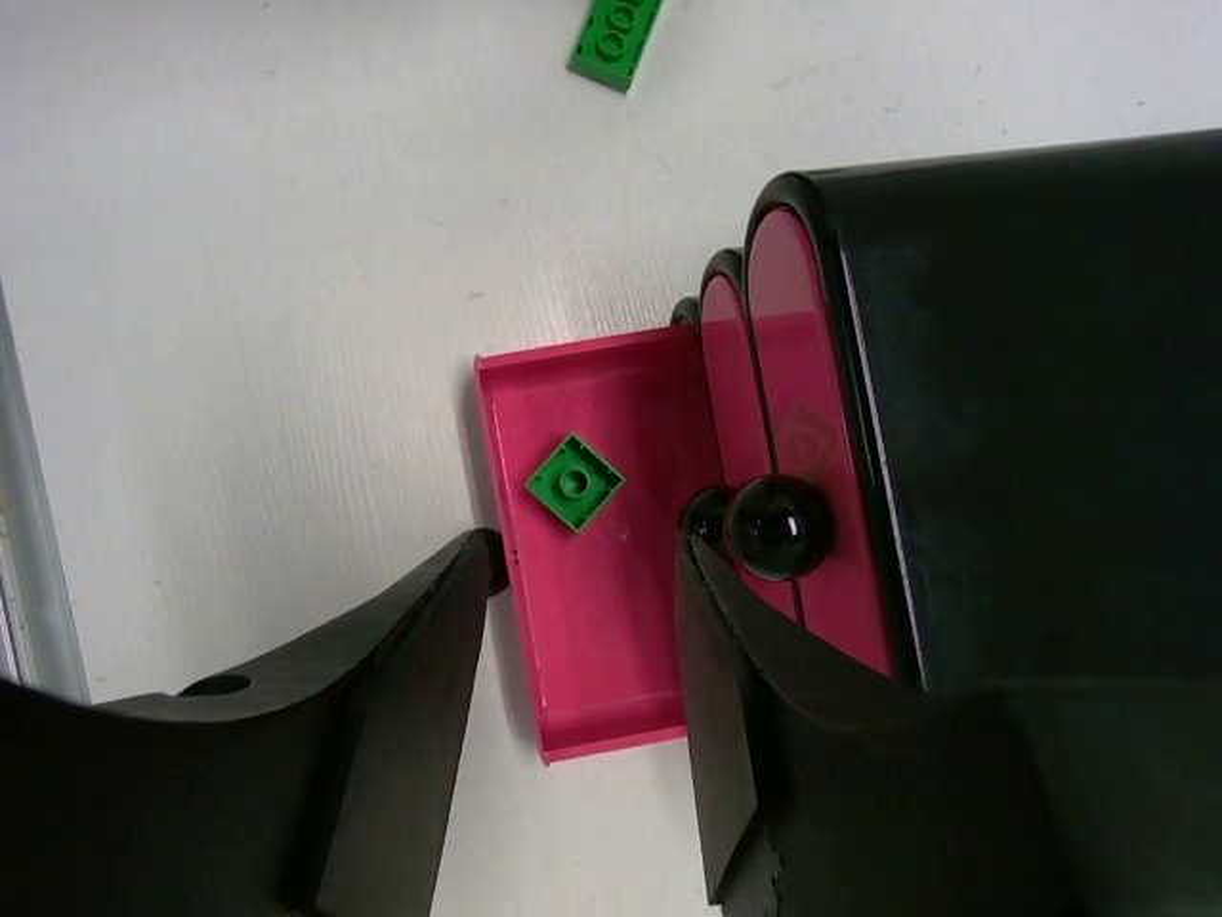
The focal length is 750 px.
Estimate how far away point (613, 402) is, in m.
0.35
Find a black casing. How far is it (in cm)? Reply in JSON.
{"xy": [1032, 383], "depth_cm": 18.8}
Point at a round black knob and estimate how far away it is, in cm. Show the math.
Location: (781, 530)
Opposite edges: (727, 534), (833, 524)
Span in the image = sqrt((833 - 727)^2 + (534 - 524)^2) = 106 px
Real span: about 2.9 cm
Distance = focal length * real span / span in the image = 750 * 2.9 / 106 = 20.5 cm
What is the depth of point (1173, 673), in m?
0.19
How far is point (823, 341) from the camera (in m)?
0.19
